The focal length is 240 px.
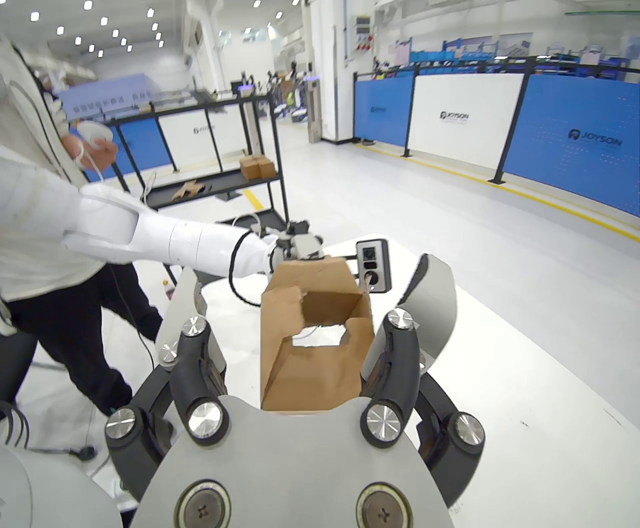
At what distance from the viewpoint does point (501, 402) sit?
35.4 cm

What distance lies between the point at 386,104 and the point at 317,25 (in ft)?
5.320

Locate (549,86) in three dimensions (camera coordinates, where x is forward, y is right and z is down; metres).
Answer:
(1.829, 2.163, -1.534)

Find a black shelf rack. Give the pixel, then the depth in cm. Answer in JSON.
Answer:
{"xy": [215, 184], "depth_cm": 134.9}

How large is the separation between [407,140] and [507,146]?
1.342 meters

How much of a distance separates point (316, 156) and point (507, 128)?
8.179 feet

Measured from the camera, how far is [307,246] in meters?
0.213

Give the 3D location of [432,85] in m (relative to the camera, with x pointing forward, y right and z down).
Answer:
(2.767, 1.577, -2.152)

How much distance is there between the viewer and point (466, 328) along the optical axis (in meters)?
0.465

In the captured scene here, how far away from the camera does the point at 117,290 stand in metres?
0.793

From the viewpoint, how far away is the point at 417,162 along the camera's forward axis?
128.16 inches

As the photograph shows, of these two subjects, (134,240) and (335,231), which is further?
(335,231)

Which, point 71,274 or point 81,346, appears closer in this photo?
point 71,274

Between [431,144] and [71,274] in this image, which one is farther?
[431,144]

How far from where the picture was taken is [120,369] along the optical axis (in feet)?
3.912

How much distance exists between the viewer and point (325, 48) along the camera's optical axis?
351.4 centimetres

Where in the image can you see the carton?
(315, 349)

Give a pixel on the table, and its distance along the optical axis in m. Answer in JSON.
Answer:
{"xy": [499, 349], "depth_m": 0.421}

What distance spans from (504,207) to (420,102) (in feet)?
6.052

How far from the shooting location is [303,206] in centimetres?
249.5
